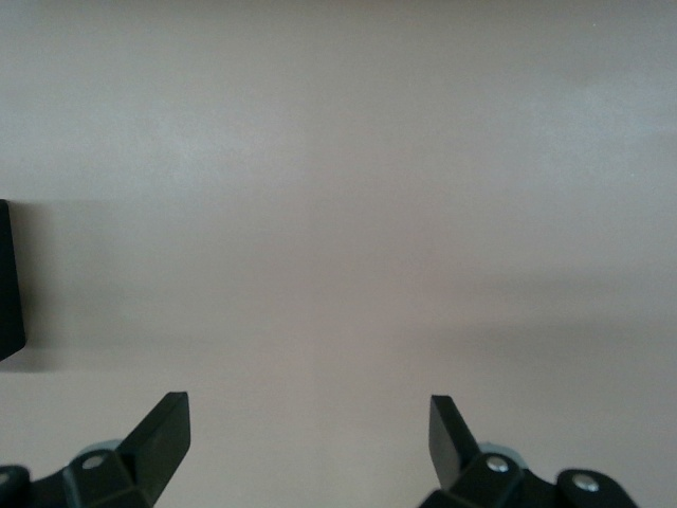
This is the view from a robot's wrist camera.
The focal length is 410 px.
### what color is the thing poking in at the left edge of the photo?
it's black.

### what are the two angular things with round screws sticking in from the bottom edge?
they look like the fingers of the gripper.

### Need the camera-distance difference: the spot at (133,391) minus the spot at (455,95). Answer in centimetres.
About 8.5 cm.

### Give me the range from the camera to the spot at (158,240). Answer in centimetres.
About 57.1 cm.

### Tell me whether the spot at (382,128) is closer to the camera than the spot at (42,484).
Nope.

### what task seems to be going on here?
can't tell, no task is clear

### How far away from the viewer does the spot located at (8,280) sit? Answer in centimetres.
About 57.5 cm.

